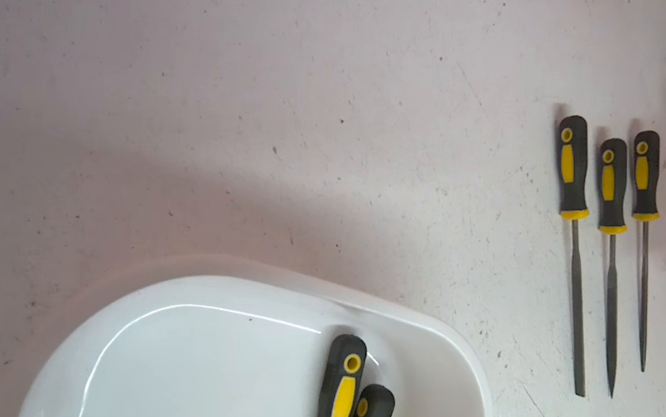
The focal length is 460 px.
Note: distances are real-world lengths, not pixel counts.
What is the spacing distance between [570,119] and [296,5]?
176mm

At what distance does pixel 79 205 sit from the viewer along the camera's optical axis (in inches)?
7.49

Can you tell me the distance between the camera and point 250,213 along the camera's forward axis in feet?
0.697

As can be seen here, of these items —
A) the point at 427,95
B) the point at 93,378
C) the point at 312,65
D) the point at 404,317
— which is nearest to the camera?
the point at 404,317

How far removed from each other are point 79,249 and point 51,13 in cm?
7.8

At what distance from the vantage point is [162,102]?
204mm

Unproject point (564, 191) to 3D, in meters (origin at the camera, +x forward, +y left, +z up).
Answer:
(0.282, -0.152, 0.011)

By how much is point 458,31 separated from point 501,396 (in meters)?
0.203

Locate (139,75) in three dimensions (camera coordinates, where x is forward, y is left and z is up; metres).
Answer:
(0.202, 0.071, 0.046)

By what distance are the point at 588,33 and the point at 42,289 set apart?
33.6 cm

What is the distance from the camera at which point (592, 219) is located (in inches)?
11.79

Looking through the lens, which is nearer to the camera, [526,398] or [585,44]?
[526,398]

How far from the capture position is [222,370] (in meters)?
0.201

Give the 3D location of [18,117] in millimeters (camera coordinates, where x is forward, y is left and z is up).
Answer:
(187, 105, 27)

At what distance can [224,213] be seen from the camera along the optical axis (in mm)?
208

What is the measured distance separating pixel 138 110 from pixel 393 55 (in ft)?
0.396

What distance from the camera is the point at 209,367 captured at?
199 mm

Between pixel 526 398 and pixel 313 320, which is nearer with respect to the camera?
pixel 313 320

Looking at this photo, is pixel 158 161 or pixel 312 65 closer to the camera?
pixel 158 161

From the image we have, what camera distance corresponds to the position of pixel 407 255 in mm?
240

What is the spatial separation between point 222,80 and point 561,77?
21.4 cm

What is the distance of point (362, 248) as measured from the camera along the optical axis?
23.0cm

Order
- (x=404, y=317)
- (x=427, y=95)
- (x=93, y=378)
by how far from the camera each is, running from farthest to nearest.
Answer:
(x=427, y=95) > (x=93, y=378) > (x=404, y=317)
